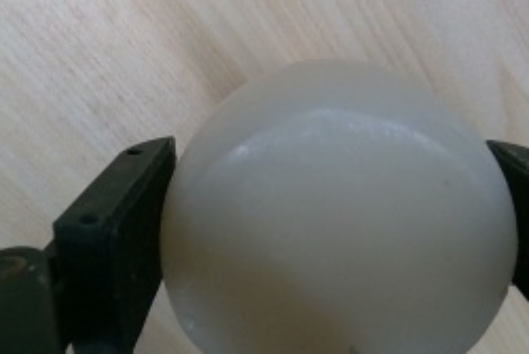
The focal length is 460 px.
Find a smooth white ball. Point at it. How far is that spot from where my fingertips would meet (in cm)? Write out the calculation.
Where the fingertips would meet: pixel (323, 166), depth ≈ 11.2 cm
Smooth white ball: pixel (339, 244), depth ≈ 7.5 cm
Ahead = object depth - fingertip depth = 7.5 - 11.2 = -3.7 cm
Right of the fingertips ≈ 0.0 cm
Down from the fingertips ≈ 1.1 cm
Straight-line distance = √(ahead² + right² + down²) = √((-3.7)² + 0.0² + 1.1²) = 3.9 cm
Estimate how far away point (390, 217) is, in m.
0.074
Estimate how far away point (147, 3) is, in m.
0.135
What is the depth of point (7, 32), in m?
0.135
